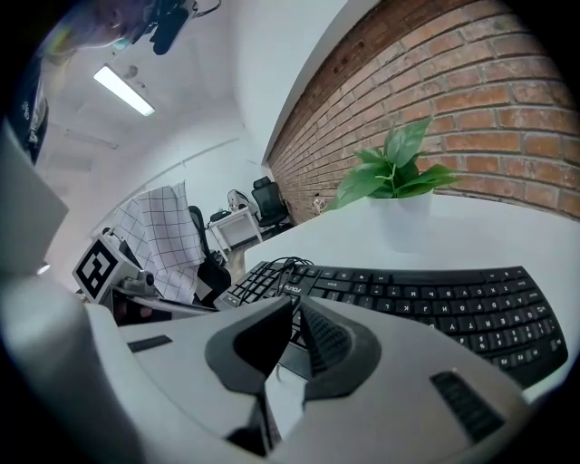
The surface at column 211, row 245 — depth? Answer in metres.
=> 2.572 m
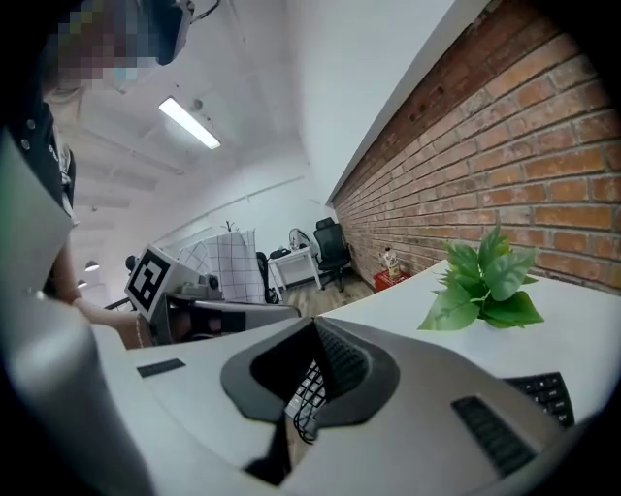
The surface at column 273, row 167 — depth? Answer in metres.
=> 2.577 m
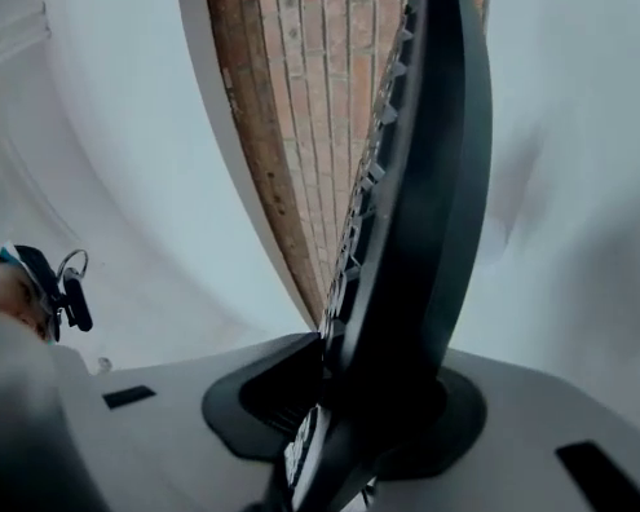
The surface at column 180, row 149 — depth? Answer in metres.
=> 0.524 m
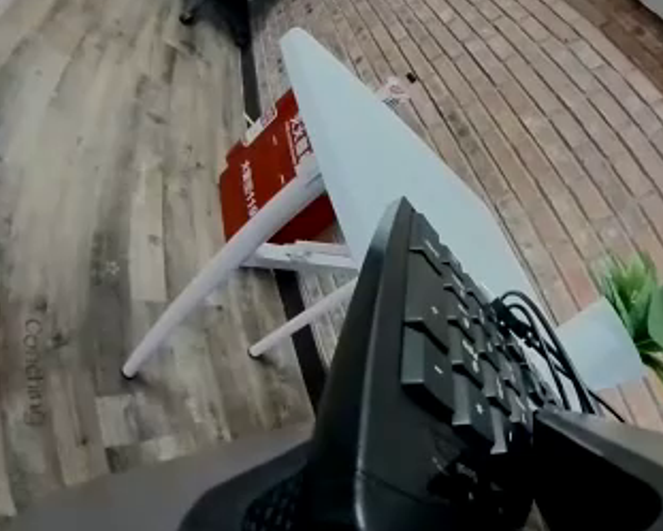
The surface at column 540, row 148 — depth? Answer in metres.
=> 0.634 m
